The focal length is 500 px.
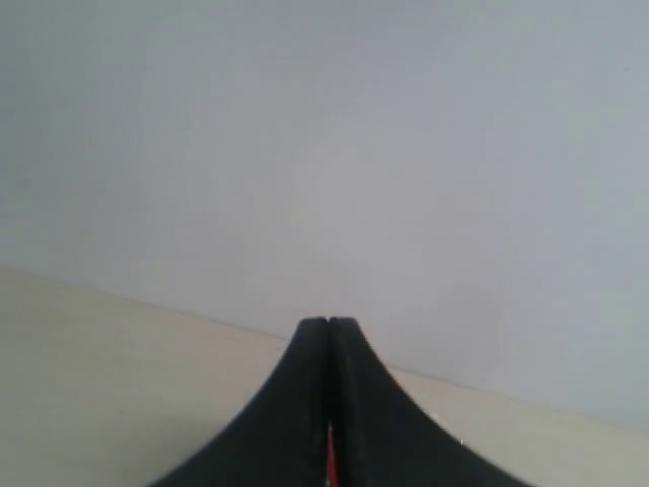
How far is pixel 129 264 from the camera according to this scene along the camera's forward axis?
660 mm

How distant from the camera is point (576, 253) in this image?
2.434 ft

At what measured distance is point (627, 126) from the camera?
26.90 inches

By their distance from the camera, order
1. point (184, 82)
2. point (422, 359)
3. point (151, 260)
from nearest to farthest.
point (184, 82)
point (151, 260)
point (422, 359)

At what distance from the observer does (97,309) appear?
62.5 cm

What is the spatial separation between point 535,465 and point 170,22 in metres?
0.706

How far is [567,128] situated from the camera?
26.56 inches

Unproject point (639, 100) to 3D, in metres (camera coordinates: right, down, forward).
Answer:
(0.423, -0.160, 0.673)

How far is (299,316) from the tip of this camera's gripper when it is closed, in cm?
61.4

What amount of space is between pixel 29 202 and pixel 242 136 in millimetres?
272

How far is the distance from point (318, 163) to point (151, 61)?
23.1 cm

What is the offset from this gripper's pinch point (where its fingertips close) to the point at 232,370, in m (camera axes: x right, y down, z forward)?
(-0.111, 0.150, 0.488)

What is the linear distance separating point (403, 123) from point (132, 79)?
0.332m

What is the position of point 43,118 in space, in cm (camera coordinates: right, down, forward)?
(-32.3, -11.9, 58.4)

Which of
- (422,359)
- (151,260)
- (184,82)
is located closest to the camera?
(184,82)

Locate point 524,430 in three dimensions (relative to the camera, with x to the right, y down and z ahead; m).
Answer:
(0.292, 0.302, 0.727)

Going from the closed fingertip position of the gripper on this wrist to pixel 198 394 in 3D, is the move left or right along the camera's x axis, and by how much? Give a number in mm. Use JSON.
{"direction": "left", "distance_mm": 137}

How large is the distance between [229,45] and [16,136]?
10.64 inches

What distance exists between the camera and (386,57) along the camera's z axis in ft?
2.004

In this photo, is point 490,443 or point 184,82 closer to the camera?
point 184,82

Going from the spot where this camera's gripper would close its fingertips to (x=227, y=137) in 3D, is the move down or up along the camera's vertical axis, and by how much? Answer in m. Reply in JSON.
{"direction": "up", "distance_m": 0.135}

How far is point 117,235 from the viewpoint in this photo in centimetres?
64.4

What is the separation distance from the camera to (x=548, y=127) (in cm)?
67.1

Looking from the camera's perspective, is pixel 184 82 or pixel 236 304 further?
pixel 236 304

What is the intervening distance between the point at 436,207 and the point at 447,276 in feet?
0.362

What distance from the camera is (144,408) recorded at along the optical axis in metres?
0.496

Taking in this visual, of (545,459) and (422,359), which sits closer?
(545,459)
